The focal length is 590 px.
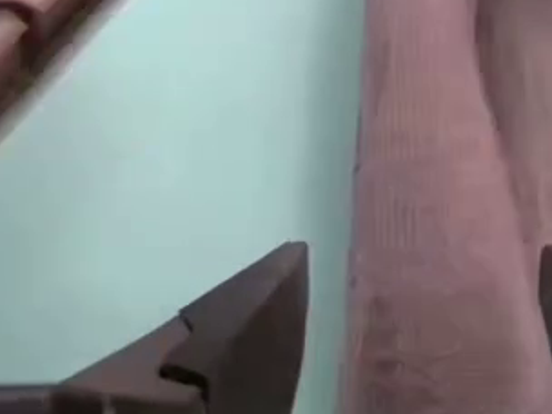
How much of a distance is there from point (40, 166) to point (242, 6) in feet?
0.309

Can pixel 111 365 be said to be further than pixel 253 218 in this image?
No

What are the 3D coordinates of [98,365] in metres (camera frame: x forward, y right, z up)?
(0.068, -0.019, -0.017)

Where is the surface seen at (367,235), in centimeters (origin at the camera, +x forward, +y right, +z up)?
(15.2, 2.4, -0.7)

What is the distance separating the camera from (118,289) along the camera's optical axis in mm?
170

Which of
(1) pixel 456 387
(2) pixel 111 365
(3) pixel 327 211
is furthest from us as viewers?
(3) pixel 327 211

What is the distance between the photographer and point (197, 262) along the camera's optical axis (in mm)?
177

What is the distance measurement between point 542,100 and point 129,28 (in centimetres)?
16.2

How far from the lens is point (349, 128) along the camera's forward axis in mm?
206

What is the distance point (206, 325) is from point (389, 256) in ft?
0.271

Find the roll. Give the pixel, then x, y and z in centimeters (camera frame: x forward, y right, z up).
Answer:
(420,331), at (14.2, 3.5, -3.0)

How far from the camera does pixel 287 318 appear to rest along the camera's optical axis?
0.089 m

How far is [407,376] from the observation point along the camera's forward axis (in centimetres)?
14.1

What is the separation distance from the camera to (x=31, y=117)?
189mm

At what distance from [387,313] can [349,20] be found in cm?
13.1

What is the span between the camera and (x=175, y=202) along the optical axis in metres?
0.184

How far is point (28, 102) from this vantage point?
0.625ft
